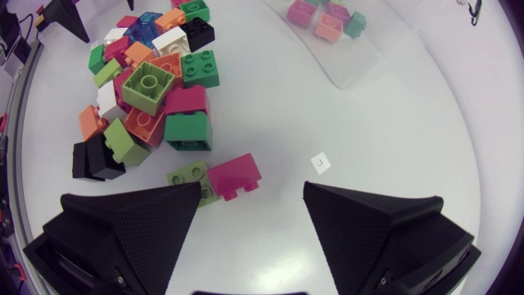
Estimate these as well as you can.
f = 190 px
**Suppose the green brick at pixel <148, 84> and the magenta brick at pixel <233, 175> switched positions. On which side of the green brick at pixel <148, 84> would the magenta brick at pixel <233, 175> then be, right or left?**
left

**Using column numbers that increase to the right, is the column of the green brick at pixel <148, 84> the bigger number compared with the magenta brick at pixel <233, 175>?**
no

